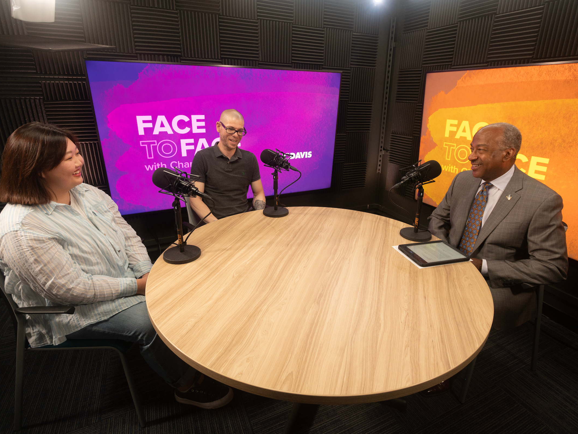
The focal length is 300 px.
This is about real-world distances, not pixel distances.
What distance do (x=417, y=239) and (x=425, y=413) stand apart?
1.02m

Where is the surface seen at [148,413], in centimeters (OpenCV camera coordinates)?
(-81, 113, 179)

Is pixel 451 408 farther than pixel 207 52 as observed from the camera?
No

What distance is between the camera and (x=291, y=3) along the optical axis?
344 cm

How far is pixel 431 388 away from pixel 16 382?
7.49 feet

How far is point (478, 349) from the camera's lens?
100cm

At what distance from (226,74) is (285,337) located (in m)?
2.91

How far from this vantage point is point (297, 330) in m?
1.08

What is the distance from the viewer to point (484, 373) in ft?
6.65

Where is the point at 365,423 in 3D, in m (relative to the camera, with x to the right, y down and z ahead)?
(0.44, 1.17, 1.71)

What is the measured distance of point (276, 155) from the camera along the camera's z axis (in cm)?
215

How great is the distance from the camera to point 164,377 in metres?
1.67

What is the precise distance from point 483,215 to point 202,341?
72.2 inches

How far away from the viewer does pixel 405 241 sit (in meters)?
1.79

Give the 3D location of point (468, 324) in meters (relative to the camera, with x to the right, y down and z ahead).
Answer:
(0.67, 0.40, 1.11)

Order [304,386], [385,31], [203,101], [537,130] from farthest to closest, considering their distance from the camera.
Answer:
[385,31] > [203,101] > [537,130] > [304,386]

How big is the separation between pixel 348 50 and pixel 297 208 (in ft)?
8.61

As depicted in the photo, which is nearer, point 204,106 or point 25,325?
point 25,325

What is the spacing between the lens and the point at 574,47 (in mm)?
2325

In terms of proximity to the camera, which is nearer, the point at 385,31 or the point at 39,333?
the point at 39,333

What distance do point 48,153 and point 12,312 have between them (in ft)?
2.56

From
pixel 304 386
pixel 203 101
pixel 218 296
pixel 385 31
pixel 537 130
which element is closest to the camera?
pixel 304 386

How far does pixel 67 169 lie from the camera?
5.26ft
